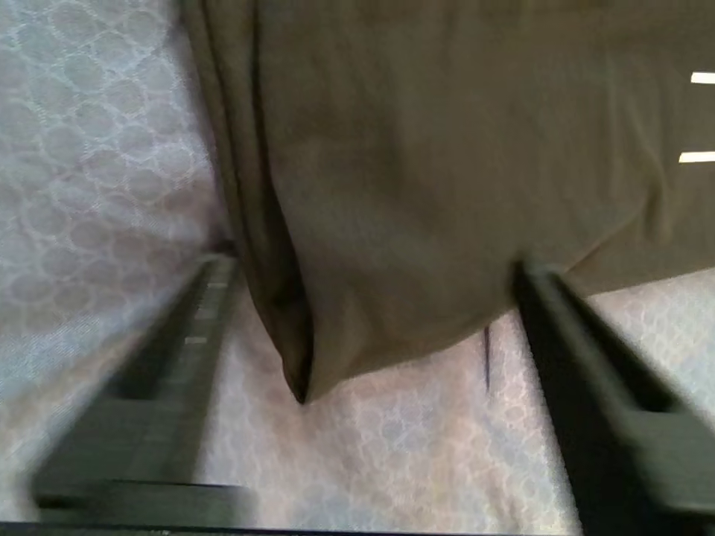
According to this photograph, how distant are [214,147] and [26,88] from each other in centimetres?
3.3

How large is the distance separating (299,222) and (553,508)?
0.151 m

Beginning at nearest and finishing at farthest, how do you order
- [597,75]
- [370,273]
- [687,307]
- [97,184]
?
[97,184] < [370,273] < [597,75] < [687,307]

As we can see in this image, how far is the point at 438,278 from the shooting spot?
0.388 ft

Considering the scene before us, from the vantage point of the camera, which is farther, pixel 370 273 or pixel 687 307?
pixel 687 307

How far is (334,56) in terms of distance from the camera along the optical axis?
0.102 meters

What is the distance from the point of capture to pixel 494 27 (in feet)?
0.398

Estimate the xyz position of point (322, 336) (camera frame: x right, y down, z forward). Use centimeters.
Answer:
(-0.8, 1.5, 10.4)

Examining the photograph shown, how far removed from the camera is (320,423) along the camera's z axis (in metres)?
0.125

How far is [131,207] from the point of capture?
9.1 centimetres

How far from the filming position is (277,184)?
0.331 feet

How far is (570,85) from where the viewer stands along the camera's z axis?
0.440ft

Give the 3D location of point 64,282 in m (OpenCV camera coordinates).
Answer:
(-0.056, 0.003, 0.089)

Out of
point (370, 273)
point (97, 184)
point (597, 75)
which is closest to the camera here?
point (97, 184)

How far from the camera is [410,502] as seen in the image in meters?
0.144

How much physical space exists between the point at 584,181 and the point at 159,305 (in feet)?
0.388

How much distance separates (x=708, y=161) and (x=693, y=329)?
73 mm

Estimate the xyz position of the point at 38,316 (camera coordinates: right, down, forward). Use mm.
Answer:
(-60, 9, 88)

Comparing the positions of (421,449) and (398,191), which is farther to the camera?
(421,449)

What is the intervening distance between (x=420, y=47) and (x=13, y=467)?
0.123m

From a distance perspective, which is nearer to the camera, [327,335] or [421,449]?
[327,335]

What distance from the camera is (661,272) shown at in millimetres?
170
